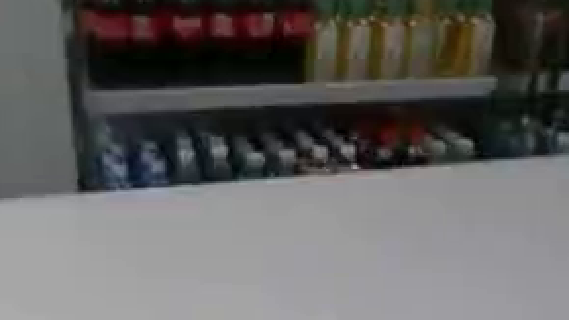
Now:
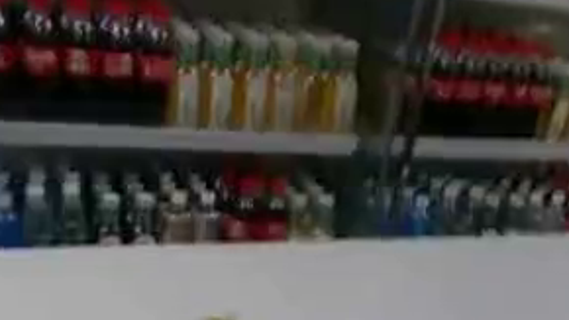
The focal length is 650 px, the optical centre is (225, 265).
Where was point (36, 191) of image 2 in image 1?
[186, 155]
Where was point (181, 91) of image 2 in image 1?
[319, 46]
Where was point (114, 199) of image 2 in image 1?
[259, 158]
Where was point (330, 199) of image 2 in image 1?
[469, 143]
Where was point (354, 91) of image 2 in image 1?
[491, 29]
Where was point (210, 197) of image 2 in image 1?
[351, 149]
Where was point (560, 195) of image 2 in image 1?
out of view
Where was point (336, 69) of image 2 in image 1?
[473, 9]
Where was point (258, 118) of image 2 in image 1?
[395, 67]
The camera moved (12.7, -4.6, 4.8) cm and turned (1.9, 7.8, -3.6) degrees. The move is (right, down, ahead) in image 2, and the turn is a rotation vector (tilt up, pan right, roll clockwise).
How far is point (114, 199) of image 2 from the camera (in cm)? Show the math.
In image 1: (259, 158)
Lens distortion: small
Without the rotation = (259, 158) rotated by (-1.9, -7.8, 3.6) degrees = (176, 179)
Disparity in x = 176 − 114 = 62 px
Pixels from centre = 176 − 225 = -49 px
Depth = (focal length × move right − pixels from centre × move ahead) / disparity = (650 × 12.7 − (-49) × 4.8) / 62 = (8255 − (-235.2)) / 62 = 8490.2 / 62 = 136.9 cm
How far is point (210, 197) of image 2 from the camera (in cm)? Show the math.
In image 1: (351, 149)
Lens distortion: small
Without the rotation = (351, 149) rotated by (-1.9, -7.8, 3.6) degrees = (267, 178)
Disparity in x = 267 − 210 = 57 px
Pixels from centre = 267 − 225 = 42 px
Depth = (focal length × move right − pixels from centre × move ahead) / disparity = (650 × 12.7 − 42 × 4.8) / 57 = (8255 − 201.6) / 57 = 8053.4 / 57 = 141.3 cm
